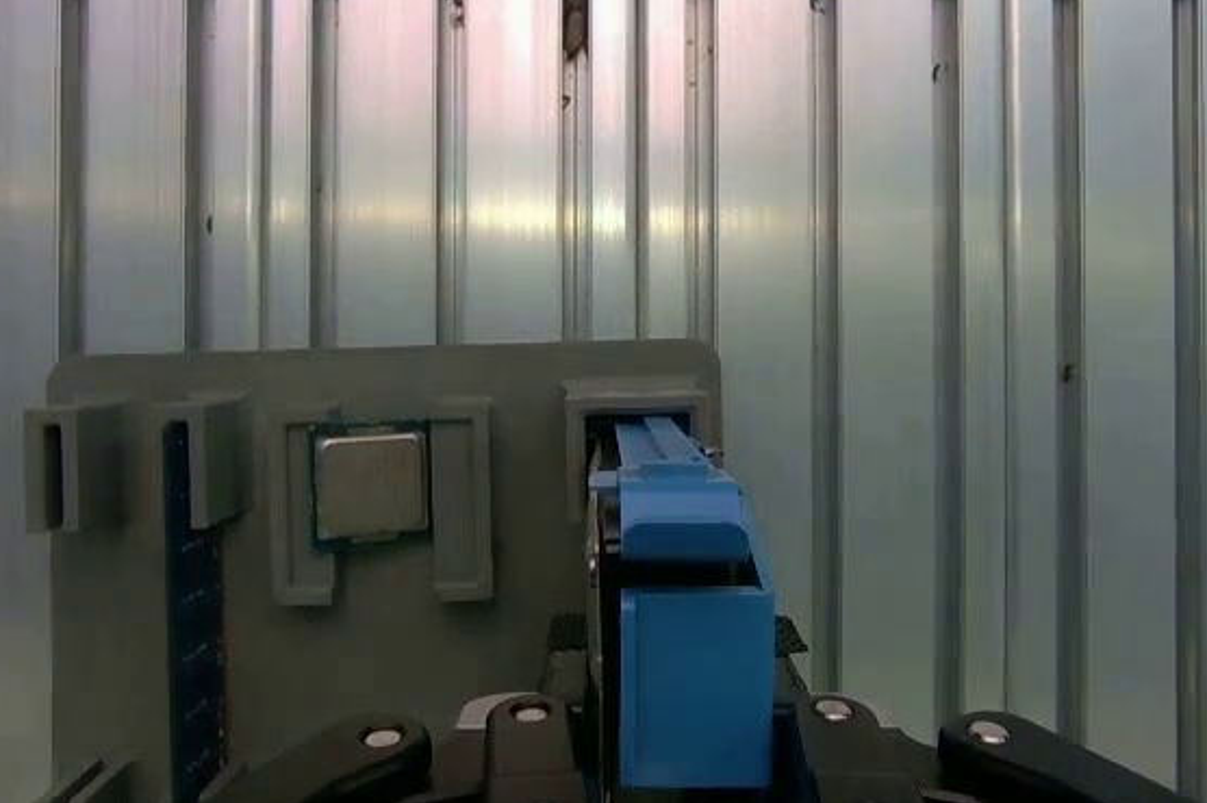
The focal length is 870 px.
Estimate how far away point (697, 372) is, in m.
0.269
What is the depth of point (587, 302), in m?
0.275
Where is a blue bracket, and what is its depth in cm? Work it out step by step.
Position in the image: (695, 641)
Edge pixels: (618, 610), (772, 596)
Size in pixels = √((772 - 618)² + (610 - 596)²) = 155 px
Real size ≈ 2.1 cm
Distance = focal length × real size / size in pixels = 870 × 2.1 / 155 = 11.8 cm
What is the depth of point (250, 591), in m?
0.262
